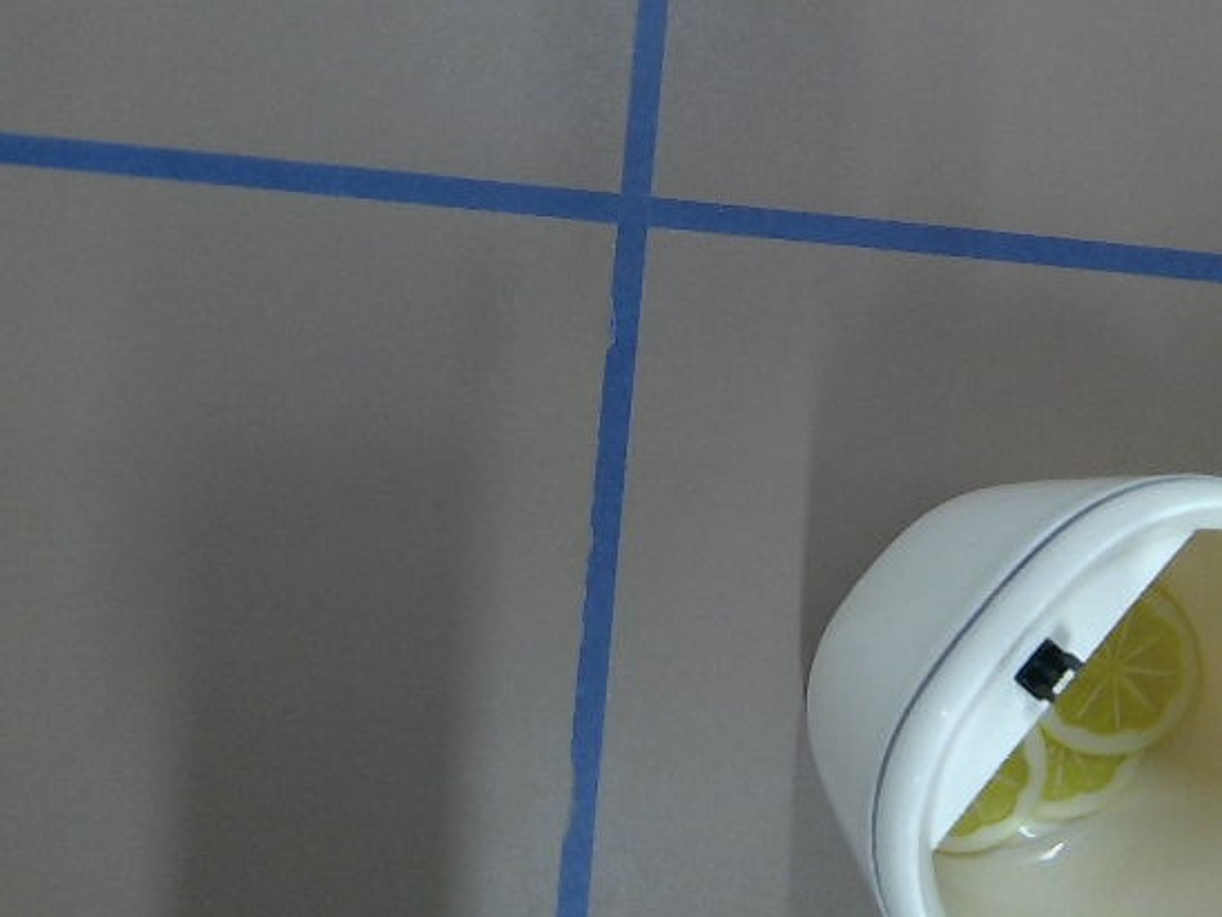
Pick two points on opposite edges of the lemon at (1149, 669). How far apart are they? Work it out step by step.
Real size ≈ 5.5 cm
Edge pixels: (1082, 753), (1187, 623)
Size in pixels = √((1187 - 1082)² + (753 - 623)²) = 167 px
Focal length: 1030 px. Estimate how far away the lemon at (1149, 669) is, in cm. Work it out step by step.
Depth = focal length · real size / size in pixels = 1030 · 5.5 / 167 = 33.9 cm
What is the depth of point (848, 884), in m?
0.342
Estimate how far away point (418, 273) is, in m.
0.336
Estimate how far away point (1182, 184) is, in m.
0.359
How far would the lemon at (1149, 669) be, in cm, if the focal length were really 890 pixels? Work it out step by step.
Depth = focal length · real size / size in pixels = 890 · 5.5 / 167 = 29.3 cm
